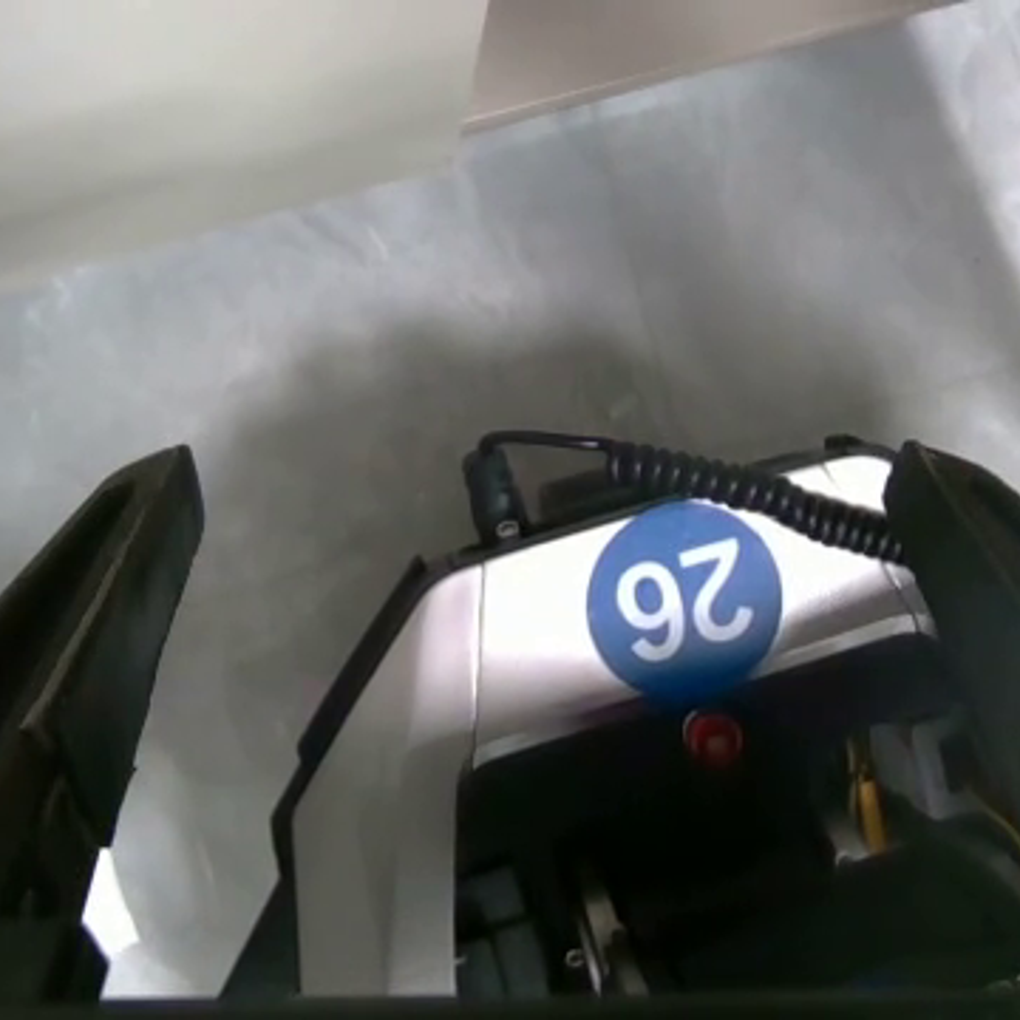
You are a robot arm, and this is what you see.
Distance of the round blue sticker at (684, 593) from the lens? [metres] The round blue sticker at (684, 593) sits about 0.442 m away.
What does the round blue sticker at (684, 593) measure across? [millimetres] Approximately 95 mm.
